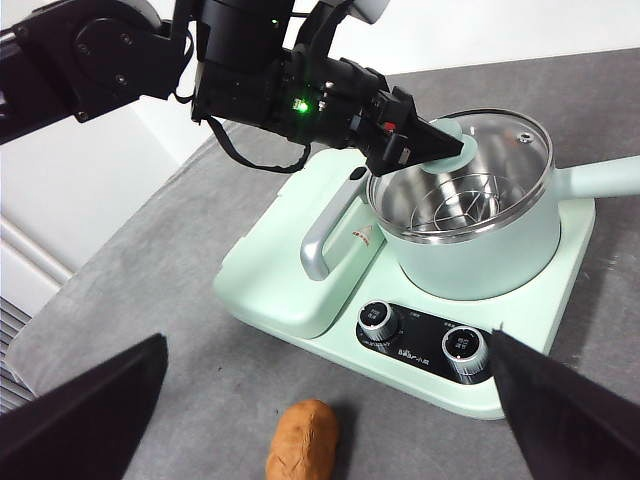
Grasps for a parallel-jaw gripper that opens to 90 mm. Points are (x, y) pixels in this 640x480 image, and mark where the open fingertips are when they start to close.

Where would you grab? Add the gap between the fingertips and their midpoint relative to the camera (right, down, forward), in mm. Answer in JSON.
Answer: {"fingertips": [[347, 312], [414, 344]], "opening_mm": 82, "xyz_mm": [47, 83, 420]}

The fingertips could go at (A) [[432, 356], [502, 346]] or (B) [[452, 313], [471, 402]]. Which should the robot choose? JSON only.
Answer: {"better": "A", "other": "blocked"}

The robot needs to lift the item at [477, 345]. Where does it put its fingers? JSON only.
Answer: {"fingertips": [[424, 365], [510, 338]]}

